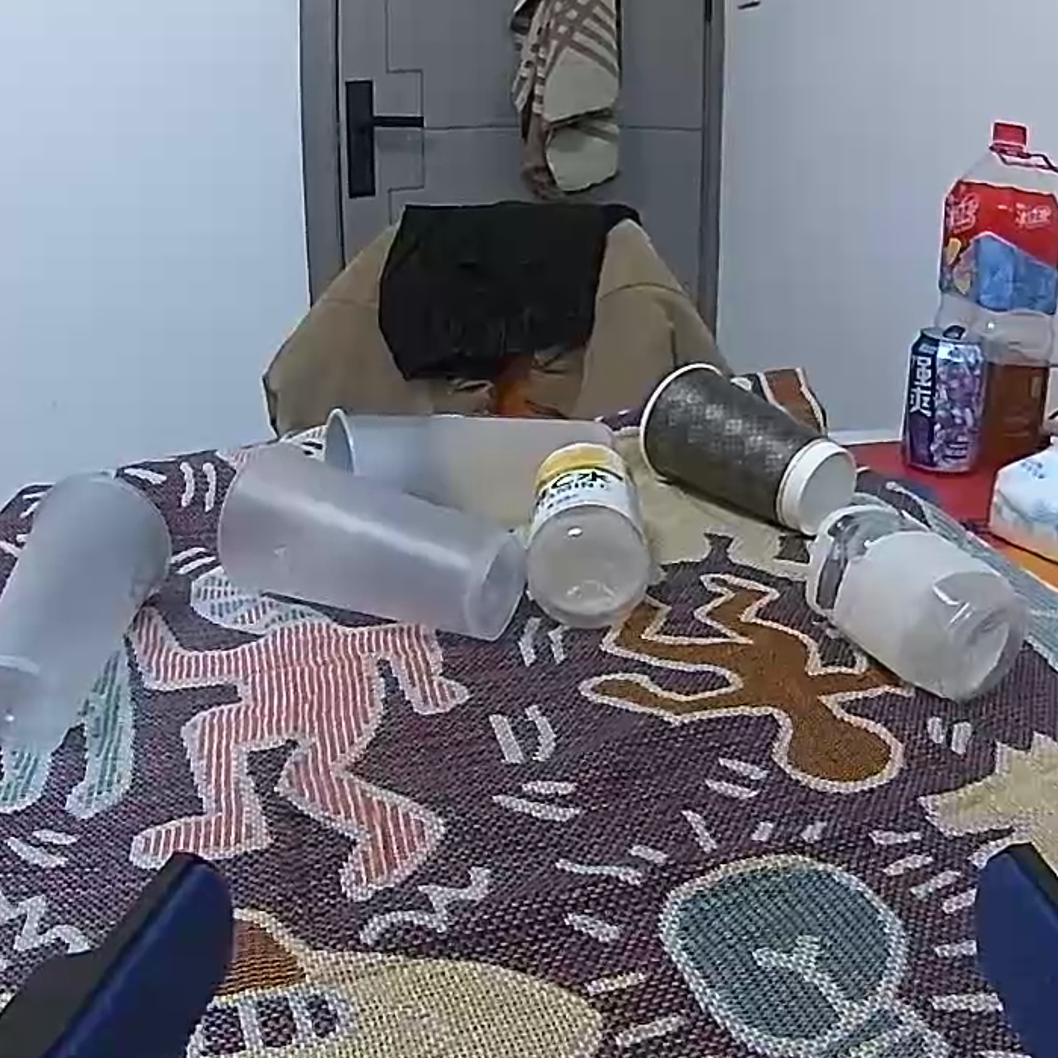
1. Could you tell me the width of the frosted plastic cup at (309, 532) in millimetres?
66 millimetres
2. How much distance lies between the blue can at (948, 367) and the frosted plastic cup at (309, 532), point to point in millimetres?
499 millimetres
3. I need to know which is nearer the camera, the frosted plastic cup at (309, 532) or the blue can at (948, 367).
the frosted plastic cup
